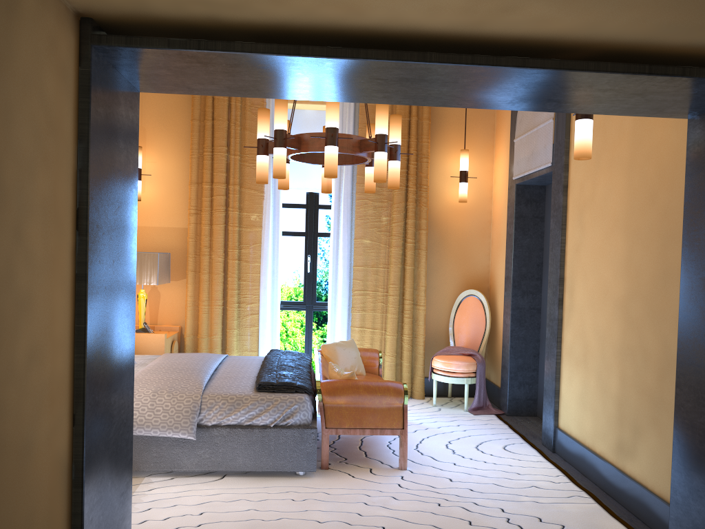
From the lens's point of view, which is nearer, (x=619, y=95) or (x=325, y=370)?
(x=619, y=95)

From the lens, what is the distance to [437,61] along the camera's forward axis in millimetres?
2105

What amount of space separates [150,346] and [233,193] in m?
1.68

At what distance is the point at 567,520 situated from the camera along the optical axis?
340cm

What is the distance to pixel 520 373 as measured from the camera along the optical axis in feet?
18.7

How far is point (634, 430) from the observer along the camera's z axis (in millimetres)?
3568

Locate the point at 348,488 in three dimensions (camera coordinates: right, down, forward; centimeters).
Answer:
(-2, 130, 378)

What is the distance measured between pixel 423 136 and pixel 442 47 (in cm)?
406

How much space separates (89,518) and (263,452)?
1815 mm

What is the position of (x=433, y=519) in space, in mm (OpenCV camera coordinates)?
(444, 1331, 3353)

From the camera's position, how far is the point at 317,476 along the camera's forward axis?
13.0 ft

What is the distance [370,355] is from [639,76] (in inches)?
146

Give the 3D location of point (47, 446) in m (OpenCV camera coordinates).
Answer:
(-0.93, 0.52, 1.86)

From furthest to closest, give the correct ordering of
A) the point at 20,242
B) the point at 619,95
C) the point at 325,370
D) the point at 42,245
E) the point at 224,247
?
the point at 224,247, the point at 325,370, the point at 619,95, the point at 42,245, the point at 20,242

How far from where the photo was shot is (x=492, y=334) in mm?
6339

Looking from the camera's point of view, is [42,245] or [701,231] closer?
[42,245]

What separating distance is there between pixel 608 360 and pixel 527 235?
1990mm

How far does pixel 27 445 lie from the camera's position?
1.73 metres

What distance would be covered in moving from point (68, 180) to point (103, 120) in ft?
1.03

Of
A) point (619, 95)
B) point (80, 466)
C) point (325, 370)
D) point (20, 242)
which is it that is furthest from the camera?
point (325, 370)

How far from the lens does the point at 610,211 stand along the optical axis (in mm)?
3928

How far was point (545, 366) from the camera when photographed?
4818 mm

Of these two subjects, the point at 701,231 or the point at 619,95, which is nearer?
the point at 619,95
